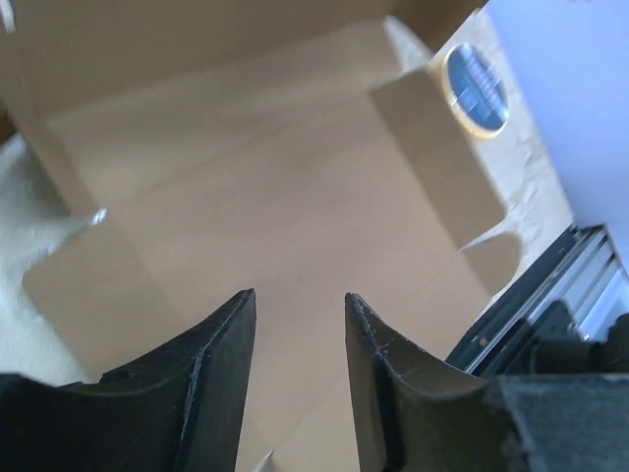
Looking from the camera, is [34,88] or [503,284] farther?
[503,284]

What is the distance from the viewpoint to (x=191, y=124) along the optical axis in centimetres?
26.0

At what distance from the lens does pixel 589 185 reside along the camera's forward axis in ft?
1.824

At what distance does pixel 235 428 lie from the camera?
0.367 feet

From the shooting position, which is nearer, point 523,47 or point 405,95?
point 405,95

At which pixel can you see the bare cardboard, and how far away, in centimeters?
[265,187], 28.1 centimeters

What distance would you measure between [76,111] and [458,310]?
1.125ft

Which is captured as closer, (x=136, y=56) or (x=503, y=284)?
(x=136, y=56)

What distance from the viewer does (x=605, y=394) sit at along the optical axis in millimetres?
32

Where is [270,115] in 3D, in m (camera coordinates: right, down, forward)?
(-0.039, -0.096, 0.297)

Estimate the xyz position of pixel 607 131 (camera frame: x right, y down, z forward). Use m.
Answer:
(0.391, -0.147, 0.516)

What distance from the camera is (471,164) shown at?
35.8 centimetres

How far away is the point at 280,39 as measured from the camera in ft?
0.982

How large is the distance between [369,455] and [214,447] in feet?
0.119

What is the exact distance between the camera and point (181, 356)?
0.086 m

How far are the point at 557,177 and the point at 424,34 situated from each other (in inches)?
14.15

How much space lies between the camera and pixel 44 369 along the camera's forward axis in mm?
192

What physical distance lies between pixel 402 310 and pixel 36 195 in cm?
26.8
